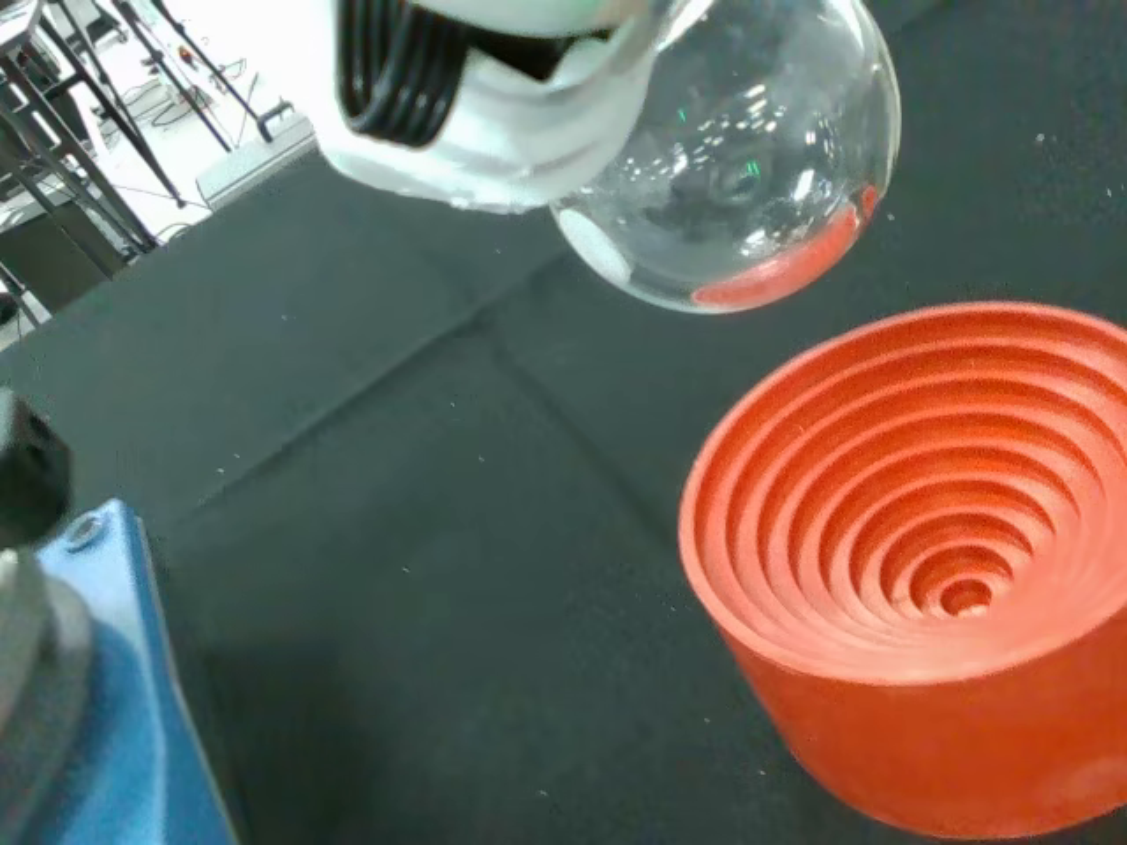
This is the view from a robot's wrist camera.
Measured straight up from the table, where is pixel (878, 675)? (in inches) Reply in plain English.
Its height is 1.9 in.
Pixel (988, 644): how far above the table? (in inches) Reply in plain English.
It's 1.8 in up.
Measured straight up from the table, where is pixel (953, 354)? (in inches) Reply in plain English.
Its height is 1.8 in.
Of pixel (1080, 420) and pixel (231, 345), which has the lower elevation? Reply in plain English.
It's pixel (231, 345).
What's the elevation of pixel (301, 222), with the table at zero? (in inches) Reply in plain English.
It's 0.0 in up.
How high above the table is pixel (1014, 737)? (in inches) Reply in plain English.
It's 1.2 in up.
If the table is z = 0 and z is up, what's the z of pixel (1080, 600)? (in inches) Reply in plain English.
It's 1.8 in up.
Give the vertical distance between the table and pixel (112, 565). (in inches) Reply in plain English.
Its height is 2.3 in.
